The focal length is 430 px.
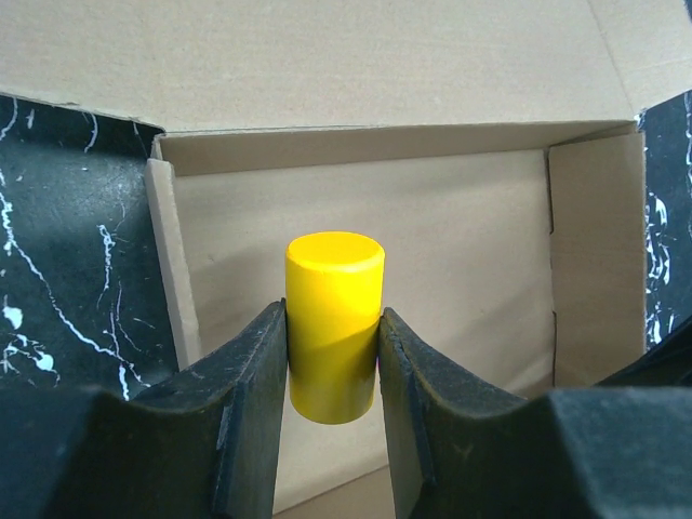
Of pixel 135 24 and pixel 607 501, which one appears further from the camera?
pixel 135 24

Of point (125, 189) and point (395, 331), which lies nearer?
point (395, 331)

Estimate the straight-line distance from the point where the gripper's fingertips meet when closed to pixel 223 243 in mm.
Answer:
77

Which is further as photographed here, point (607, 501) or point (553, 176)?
point (553, 176)

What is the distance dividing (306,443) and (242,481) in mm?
164

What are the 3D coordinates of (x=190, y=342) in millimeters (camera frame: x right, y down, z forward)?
(-48, 26, 138)

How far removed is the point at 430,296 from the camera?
0.840ft

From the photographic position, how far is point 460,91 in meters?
0.187

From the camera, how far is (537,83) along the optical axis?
0.210 metres

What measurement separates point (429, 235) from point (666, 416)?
0.223 m

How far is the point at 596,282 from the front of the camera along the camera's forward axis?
0.275 metres

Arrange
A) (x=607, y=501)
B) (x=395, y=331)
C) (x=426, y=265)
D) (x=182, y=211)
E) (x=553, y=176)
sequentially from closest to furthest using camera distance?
1. (x=607, y=501)
2. (x=395, y=331)
3. (x=182, y=211)
4. (x=426, y=265)
5. (x=553, y=176)

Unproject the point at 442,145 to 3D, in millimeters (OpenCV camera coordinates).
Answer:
(54, -61, 219)

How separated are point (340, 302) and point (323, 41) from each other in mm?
105

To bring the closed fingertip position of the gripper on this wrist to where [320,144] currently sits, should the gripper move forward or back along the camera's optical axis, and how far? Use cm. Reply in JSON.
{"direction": "forward", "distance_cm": 2.3}

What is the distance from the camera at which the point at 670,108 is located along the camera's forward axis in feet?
1.169

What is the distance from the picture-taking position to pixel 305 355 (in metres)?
0.132

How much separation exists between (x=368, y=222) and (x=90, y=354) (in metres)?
0.147

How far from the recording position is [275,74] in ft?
0.493

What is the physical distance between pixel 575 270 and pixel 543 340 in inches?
2.19

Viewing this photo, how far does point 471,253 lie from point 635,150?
0.349ft

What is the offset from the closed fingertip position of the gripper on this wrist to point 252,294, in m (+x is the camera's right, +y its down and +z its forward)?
(-0.040, -0.003, 0.058)

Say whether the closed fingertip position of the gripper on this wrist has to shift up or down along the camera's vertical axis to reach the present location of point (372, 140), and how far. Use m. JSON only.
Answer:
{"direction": "up", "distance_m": 0.071}

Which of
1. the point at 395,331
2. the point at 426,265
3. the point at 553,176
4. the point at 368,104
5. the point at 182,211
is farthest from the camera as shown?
the point at 553,176

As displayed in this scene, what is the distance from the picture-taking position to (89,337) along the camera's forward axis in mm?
178

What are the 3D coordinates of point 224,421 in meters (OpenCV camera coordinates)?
(-0.017, 0.024, 0.063)

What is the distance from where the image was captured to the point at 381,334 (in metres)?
0.126
